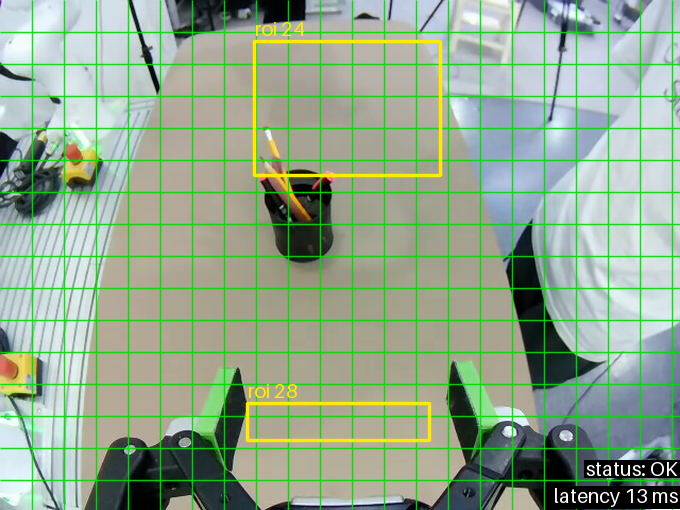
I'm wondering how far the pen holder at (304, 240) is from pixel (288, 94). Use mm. Roughly 377 mm.
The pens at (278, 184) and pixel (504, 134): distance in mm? Roughly 1977 mm.
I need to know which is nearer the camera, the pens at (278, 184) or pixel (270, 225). The pens at (278, 184).
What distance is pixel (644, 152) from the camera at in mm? Roughly 380 mm.
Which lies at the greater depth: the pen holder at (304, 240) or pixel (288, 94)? Pixel (288, 94).
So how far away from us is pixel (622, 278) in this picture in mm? Roughly 449 mm.
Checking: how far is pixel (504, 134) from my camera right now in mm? Roughly 2005 mm.
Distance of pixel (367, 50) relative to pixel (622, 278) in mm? Roughly 694 mm.
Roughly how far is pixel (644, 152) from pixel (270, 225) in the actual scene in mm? Roughly 542 mm.
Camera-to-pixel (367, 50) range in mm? Roughly 777 mm.
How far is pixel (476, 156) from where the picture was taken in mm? Roughly 1910 mm.
